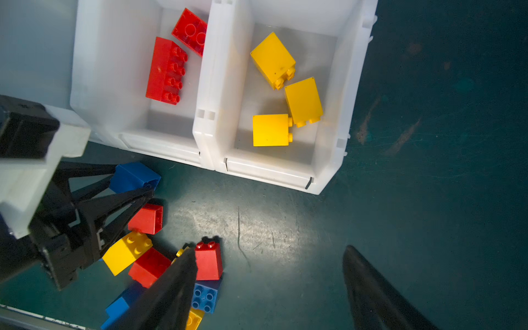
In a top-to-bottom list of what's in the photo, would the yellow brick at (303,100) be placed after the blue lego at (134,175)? no
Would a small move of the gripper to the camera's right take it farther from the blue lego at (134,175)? yes
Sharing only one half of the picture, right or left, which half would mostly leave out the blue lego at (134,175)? right
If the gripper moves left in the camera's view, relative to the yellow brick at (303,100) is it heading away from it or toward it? away from it
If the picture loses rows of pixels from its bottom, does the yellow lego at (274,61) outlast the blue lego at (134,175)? yes
